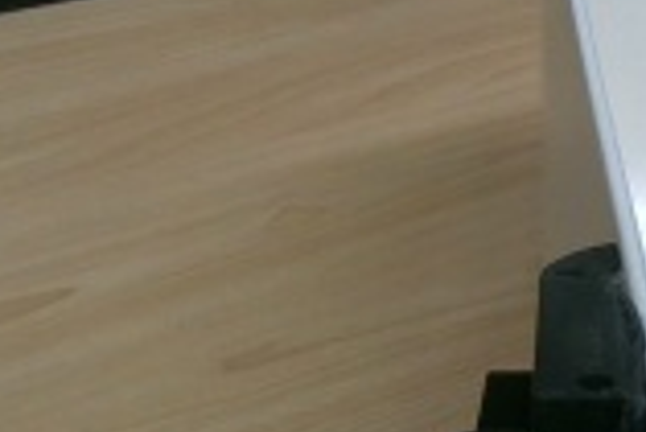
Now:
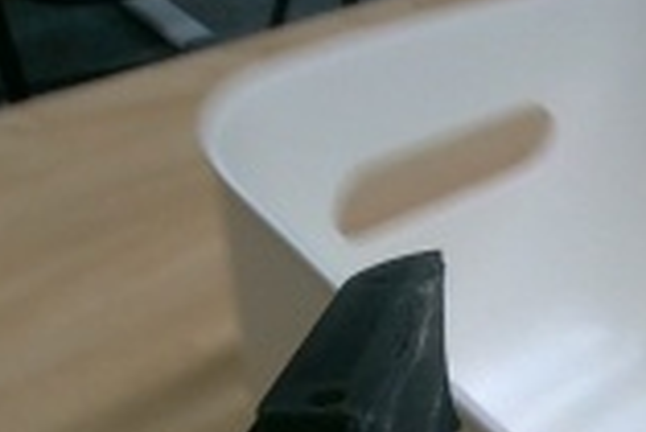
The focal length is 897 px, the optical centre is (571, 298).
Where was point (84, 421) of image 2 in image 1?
[447, 181]
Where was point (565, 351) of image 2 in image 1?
out of view
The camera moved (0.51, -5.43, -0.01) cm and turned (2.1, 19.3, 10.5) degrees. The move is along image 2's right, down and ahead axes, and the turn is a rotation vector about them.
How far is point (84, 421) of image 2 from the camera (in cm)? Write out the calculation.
Match in image 1: (447, 181)
Lens distortion: small
Corrected for the turn = (447, 181) rotated by (-2.1, -19.3, -10.5) degrees = (94, 260)
Shift in y = 260 − 421 = -161 px
Pixels from centre = 260 − 298 = -38 px
Depth = (focal length × move down − pixels from centre × move ahead) / shift = (897 × (-5.43) − (-38) × (-0.01)) / (-161) = (-4870.71 − 0.38) / (-161) = -4871.09 / (-161) = 30.3 cm
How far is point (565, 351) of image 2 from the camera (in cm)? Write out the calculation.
Match in image 1: out of view, so can't triangulate
Estimated depth ≈ 33.6 cm
